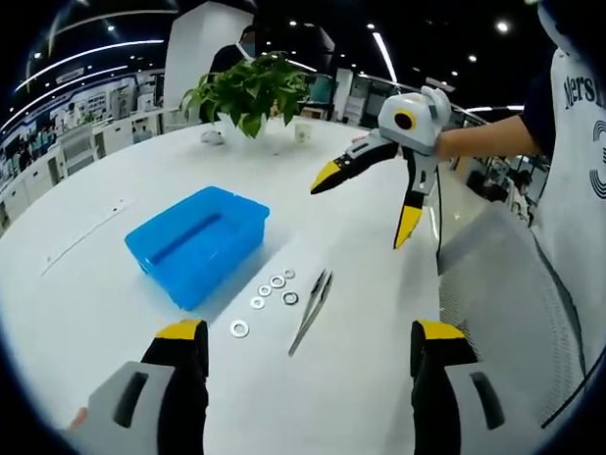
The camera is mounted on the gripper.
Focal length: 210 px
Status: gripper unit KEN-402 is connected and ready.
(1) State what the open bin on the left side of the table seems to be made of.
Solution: Blue plastic
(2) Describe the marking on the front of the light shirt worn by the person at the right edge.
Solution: Dark lettering above a striped number
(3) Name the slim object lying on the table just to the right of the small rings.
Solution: It is a pair of metal tweezers.
(4) Tell me how far into the scene the surface at (281, 176) sits, measured from the camera. Reply in plain English.
Solution: Somewhere near 492 millimeters.
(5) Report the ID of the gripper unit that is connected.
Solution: KEN-402
(6) Which is closer to where the photo was taken from, the surface at (317, 157) or the surface at (183, 81)? Reply in plain English.
Solution: Should be the surface at (317, 157).
(7) Which sits closer to the camera, the blue container seen at (196, 239) or the potted plant seen at (247, 90), in this frame? Reply in plain English.
Solution: That would be the blue container.
